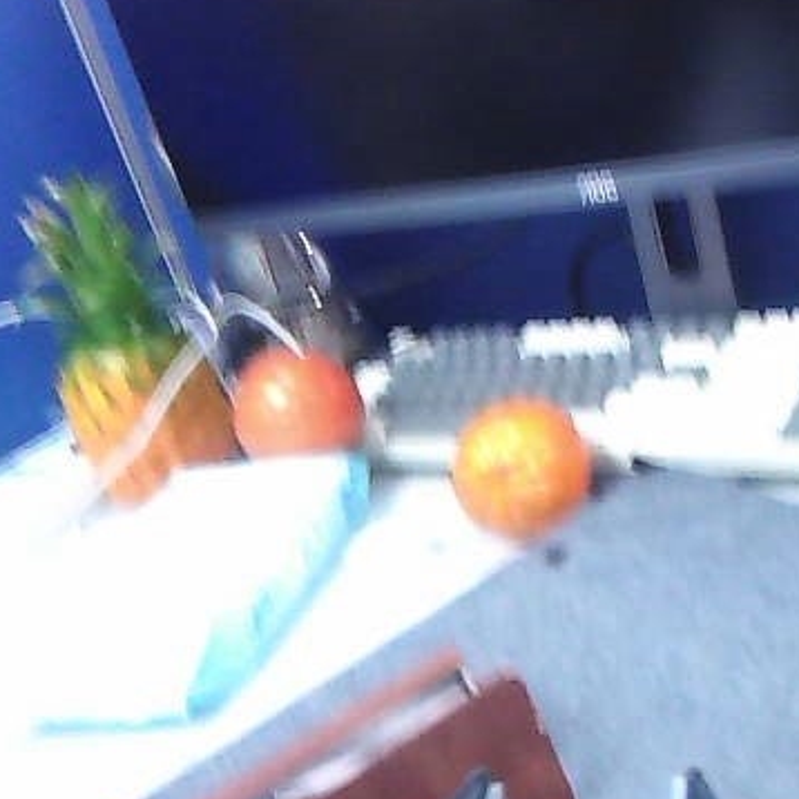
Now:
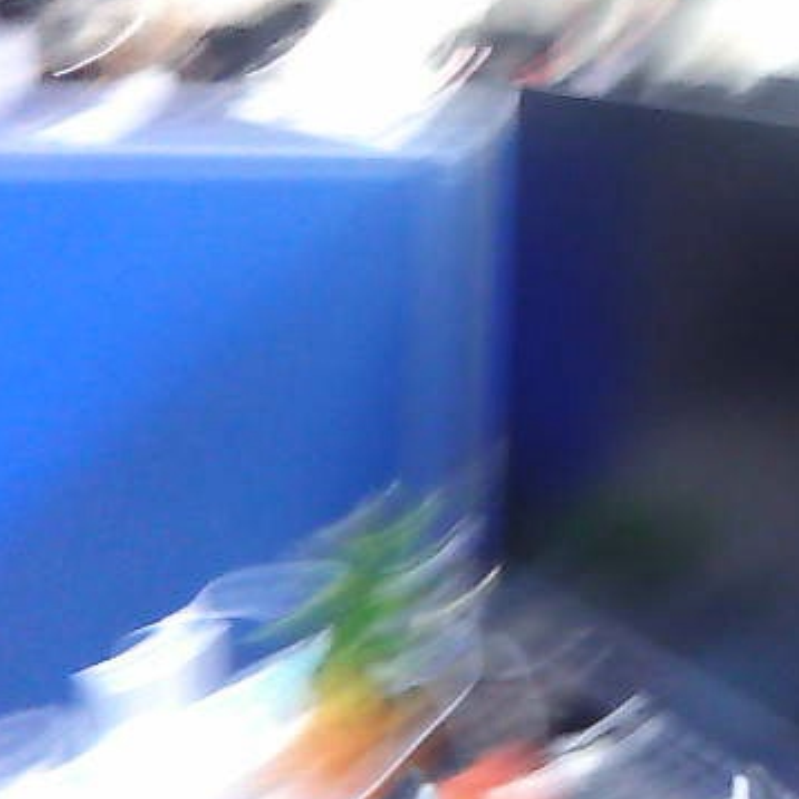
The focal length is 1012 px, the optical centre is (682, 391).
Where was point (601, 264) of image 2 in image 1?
out of view
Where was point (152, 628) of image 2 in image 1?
out of view
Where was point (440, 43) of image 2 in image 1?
out of view
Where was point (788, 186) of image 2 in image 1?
out of view
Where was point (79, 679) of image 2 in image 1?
out of view
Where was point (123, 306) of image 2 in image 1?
out of view
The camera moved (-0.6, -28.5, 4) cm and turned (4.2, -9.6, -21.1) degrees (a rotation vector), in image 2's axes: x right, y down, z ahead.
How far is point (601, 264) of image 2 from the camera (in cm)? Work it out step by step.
In image 1: out of view, so can't triangulate
Depth ~ 57.8 cm
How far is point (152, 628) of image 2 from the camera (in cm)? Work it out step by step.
In image 1: out of view, so can't triangulate
Depth ~ 79.7 cm
